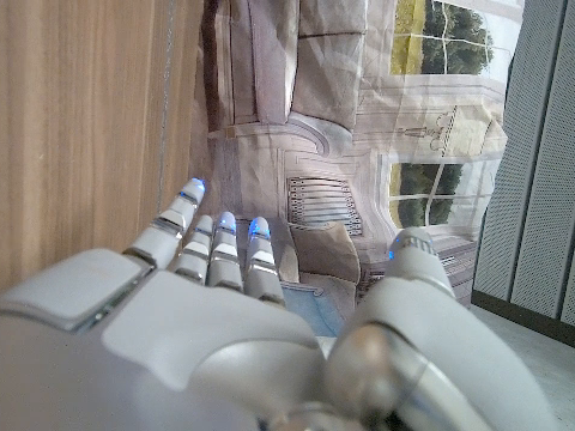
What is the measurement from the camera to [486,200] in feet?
2.622

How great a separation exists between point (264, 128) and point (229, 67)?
0.147 metres

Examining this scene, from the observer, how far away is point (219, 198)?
2.017ft

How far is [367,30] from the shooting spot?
63.0 centimetres

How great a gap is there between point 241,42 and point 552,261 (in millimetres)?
1522

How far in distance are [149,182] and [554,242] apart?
5.406 ft

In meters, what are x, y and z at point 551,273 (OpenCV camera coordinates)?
(1.124, 0.236, 1.302)

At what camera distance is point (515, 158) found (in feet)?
4.794

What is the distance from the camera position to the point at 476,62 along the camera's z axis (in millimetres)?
691

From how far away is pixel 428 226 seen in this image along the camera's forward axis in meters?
0.800

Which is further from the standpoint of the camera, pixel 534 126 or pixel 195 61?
pixel 534 126

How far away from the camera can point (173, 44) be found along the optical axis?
0.380 metres

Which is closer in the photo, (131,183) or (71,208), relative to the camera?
(71,208)

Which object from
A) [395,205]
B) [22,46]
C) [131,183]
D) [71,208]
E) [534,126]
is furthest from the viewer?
[534,126]

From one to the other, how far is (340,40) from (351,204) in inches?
13.51

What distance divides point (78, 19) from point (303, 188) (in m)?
0.500

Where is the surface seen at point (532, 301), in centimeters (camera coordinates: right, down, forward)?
(109.3, 36.2, 135.0)

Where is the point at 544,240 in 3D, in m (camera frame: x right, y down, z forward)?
(1.123, 0.105, 1.339)

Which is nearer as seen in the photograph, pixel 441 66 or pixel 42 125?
pixel 42 125

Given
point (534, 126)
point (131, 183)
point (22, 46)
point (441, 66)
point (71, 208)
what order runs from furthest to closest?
point (534, 126) → point (441, 66) → point (131, 183) → point (71, 208) → point (22, 46)

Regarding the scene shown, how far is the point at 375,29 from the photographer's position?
0.631 meters

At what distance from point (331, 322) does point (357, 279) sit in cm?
12.6

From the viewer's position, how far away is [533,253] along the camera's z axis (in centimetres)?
136.6
